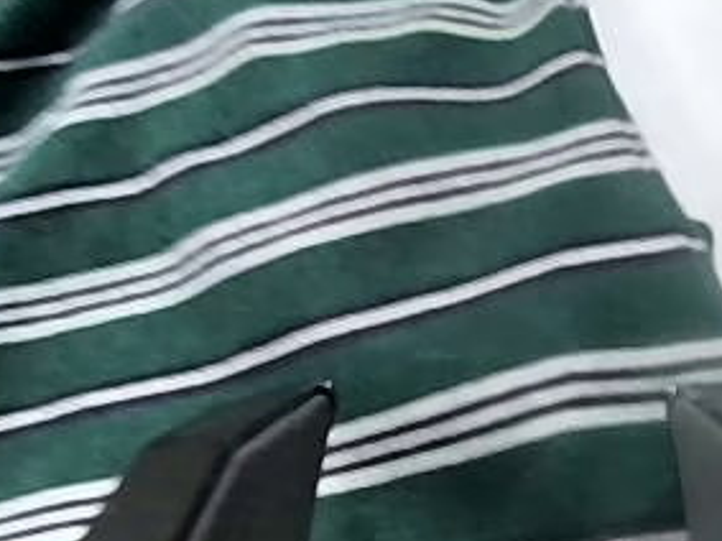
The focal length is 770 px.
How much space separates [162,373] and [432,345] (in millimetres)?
46

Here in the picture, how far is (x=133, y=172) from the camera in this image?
0.477 feet

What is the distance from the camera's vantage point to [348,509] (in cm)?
11.3

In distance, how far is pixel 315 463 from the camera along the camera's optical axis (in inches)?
3.53

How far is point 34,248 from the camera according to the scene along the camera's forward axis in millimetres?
144

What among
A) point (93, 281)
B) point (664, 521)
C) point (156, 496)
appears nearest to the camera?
point (156, 496)

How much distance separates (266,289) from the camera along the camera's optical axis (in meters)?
0.129

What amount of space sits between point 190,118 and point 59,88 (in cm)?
3.2

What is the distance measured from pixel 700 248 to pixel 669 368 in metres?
0.020

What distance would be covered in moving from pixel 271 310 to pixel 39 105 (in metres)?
0.068

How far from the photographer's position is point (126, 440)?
0.129m

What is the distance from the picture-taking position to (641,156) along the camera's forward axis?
123 millimetres

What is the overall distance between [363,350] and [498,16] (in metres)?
0.067

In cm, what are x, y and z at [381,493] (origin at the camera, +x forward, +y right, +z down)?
(11.2, 0.3, 3.3)

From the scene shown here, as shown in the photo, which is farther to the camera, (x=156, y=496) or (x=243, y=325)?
(x=243, y=325)

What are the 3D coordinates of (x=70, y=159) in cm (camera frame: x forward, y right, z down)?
(14.8, -5.1, -1.9)

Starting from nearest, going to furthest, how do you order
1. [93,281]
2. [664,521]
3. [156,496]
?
[156,496], [664,521], [93,281]

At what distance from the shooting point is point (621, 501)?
10.2cm

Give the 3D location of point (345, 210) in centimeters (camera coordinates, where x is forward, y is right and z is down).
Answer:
(12.9, -0.2, -1.0)

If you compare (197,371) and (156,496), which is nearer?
(156,496)

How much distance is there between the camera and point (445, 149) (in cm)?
13.0

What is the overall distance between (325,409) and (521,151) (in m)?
0.060
